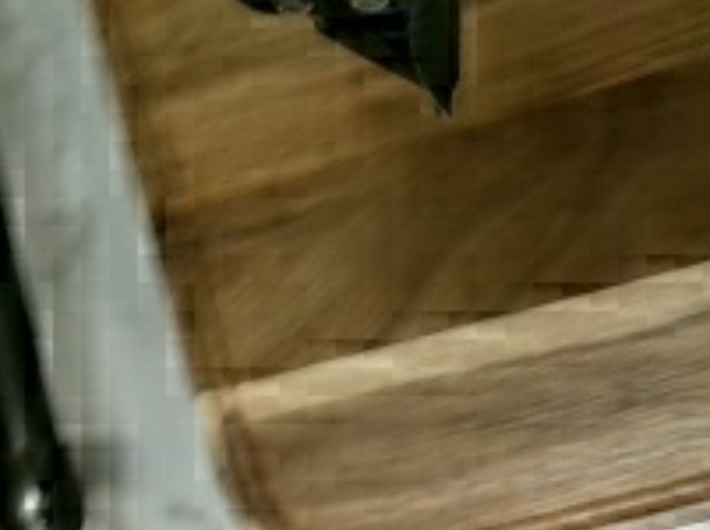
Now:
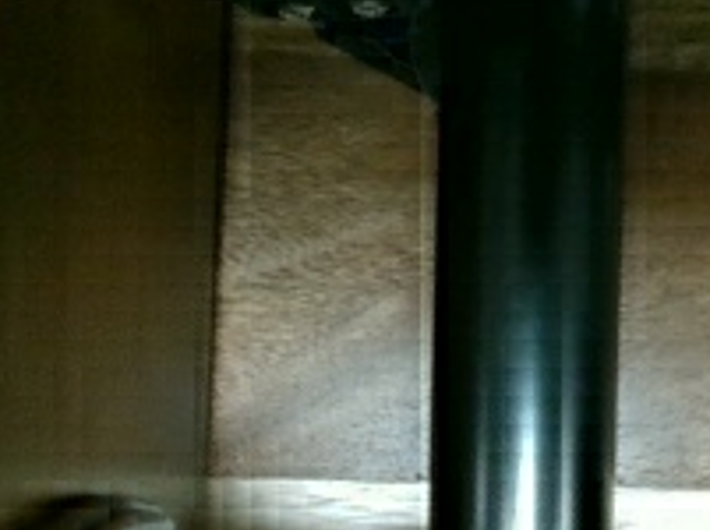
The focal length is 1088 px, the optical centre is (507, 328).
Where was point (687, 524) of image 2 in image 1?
out of view
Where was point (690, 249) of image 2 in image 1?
[698, 145]
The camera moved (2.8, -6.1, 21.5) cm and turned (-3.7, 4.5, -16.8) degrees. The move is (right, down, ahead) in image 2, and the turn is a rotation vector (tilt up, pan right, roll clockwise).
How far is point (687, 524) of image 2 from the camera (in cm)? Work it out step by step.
Match in image 1: out of view, so can't triangulate
Estimated depth ≈ 18.5 cm
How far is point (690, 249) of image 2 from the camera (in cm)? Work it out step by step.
Match in image 1: (698, 145)
Lens distortion: small
With the camera's turn undone = (698, 145) rotated by (3.7, -4.5, 16.8) degrees = (668, 127)
Shift in y = 127 - 249 = -122 px
Pixels from centre = 127 - 328 = -201 px
Depth = (focal length · move down - pixels from centre · move ahead) / shift = (1088 · (-6.1) - (-201) · 21.5) / (-122) = (-6636.8 - (-4321.5)) / (-122) = -2315.3 / (-122) = 19.0 cm
